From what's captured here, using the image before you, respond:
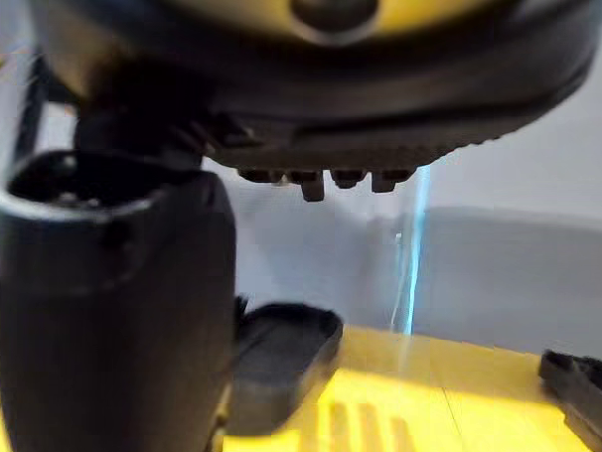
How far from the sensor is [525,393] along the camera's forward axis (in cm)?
13.8

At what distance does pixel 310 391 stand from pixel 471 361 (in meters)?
0.108

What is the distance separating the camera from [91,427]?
38mm

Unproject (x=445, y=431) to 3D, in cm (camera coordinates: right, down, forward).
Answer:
(6.1, 8.6, 12.2)

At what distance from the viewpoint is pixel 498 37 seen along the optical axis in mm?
38

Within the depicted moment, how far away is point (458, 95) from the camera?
0.045 meters

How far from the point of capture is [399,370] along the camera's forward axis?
0.498ft

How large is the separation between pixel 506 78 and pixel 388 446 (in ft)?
0.426

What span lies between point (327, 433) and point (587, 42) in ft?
0.419

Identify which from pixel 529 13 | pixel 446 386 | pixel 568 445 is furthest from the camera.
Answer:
pixel 446 386

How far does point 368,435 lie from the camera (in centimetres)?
12.3

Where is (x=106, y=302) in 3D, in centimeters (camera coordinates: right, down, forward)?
(-2.3, 0.9, 3.7)

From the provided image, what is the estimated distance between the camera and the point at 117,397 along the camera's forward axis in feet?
0.127

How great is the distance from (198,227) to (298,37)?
0.100 ft

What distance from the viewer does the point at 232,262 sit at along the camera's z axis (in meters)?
0.061

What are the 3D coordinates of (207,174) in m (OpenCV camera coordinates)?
(-0.016, -0.008, 0.051)

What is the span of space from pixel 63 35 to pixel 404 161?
0.059 metres

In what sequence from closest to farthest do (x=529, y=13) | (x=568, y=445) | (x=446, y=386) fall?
(x=529, y=13), (x=568, y=445), (x=446, y=386)

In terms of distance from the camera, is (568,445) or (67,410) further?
(568,445)

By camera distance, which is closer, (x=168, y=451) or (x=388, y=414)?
(x=168, y=451)

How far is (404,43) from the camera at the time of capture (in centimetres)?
3.9
